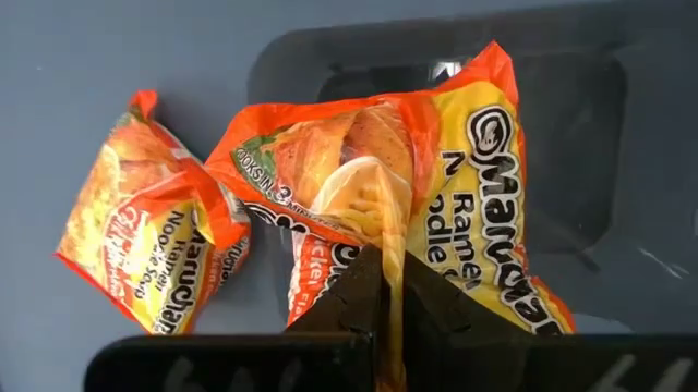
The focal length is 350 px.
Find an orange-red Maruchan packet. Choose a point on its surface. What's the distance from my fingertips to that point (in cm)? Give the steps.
Where the fingertips would meet: at (384, 261), depth ≈ 11.0 cm
Orange-red Maruchan packet: at (154, 244), depth ≈ 21.3 cm
Forward = object depth - fingertip depth = 21.3 - 11.0 = 10.3 cm
Right of the fingertips ≈ -13.0 cm
Down from the fingertips ≈ 0.8 cm
Straight-line distance = √(forward² + right² + down²) = √(10.3² + (-13.0)² + 0.8²) = 16.6 cm
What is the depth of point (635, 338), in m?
0.036
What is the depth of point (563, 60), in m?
0.202
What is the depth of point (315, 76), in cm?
21.7
